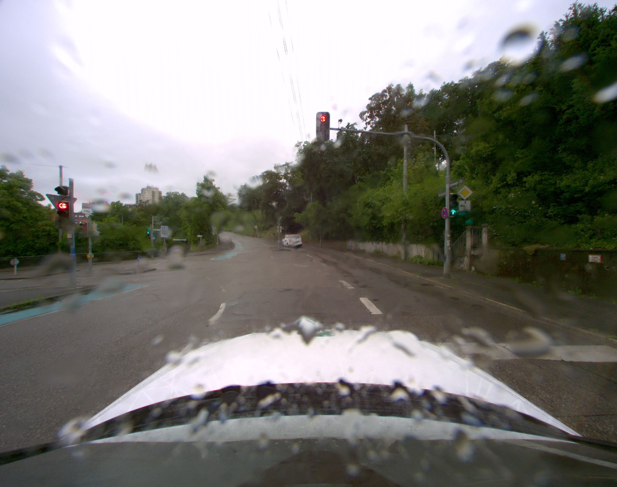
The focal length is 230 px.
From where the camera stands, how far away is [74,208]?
8.41m

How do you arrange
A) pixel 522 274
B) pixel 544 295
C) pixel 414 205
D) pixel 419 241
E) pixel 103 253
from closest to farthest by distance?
1. pixel 544 295
2. pixel 522 274
3. pixel 414 205
4. pixel 419 241
5. pixel 103 253

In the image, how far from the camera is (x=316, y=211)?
1388 inches

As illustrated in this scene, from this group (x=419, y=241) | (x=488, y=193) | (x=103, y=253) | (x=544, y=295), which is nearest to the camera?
(x=544, y=295)

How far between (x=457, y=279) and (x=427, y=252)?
215 inches

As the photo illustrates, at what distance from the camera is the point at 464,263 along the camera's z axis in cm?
1055

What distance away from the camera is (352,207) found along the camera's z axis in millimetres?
25289

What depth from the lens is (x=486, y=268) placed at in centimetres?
927

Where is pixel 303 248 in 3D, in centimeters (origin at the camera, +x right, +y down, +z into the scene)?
(-128, 86, 3320)

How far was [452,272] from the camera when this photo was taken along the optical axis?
33.8ft

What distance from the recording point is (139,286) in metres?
9.05

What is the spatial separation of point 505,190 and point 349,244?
20443 millimetres

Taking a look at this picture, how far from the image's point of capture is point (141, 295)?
7.29 metres

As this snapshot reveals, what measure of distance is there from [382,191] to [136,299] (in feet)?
60.5

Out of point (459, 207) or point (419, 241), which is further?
point (419, 241)

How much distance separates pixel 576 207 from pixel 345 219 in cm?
1998

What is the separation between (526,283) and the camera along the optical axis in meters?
7.54

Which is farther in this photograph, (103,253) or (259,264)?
(103,253)

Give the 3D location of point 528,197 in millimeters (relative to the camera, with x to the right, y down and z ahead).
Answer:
(7120, -1467, 7627)

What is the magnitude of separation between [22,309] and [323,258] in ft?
49.5

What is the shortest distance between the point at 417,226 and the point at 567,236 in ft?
23.9

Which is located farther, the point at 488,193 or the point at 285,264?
the point at 285,264

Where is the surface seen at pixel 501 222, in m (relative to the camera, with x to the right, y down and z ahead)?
(6.97, -0.72, 8.55)
